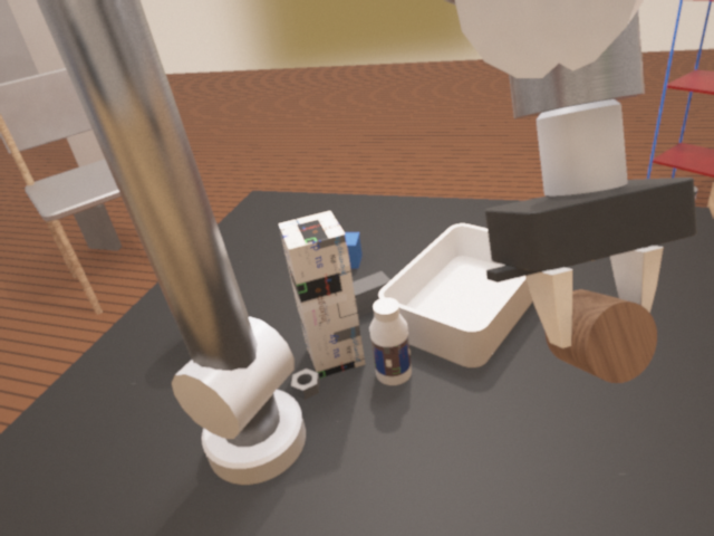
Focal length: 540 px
the bottle seen at 389,343 z distance from camera (m) = 0.64
the cylinder seen at 608,337 z distance from camera (m) = 0.30
the spot at pixel 171,296 z distance from camera (m) = 0.48
the nut seen at 308,388 z distance from camera (m) = 0.67
the block seen at 368,292 z distance from camera (m) = 0.79
